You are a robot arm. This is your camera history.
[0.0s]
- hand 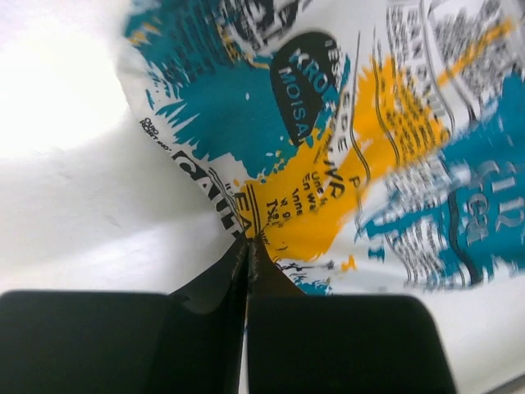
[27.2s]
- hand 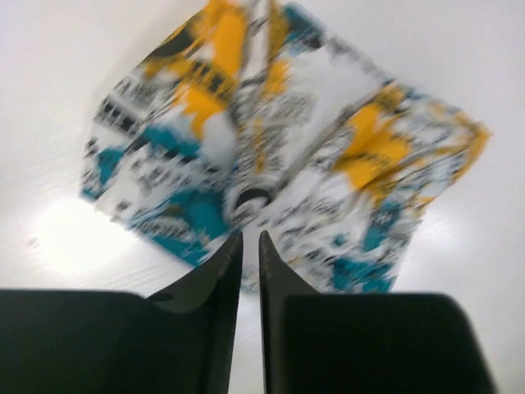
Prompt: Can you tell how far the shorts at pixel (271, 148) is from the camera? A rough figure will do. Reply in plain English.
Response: Depth: 10 in.

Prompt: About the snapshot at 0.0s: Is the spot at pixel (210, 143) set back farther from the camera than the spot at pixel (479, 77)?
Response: no

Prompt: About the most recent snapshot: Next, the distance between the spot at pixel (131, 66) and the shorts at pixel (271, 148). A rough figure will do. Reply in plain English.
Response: The distance is about 6 in.

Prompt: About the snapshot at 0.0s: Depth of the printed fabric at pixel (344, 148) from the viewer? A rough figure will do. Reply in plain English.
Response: I'd estimate 7 in.

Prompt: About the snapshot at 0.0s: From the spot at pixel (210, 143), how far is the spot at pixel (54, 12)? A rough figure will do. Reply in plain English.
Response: About 3 in apart.

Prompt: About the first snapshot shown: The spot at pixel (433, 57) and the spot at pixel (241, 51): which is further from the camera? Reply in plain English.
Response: That's the spot at pixel (433, 57).

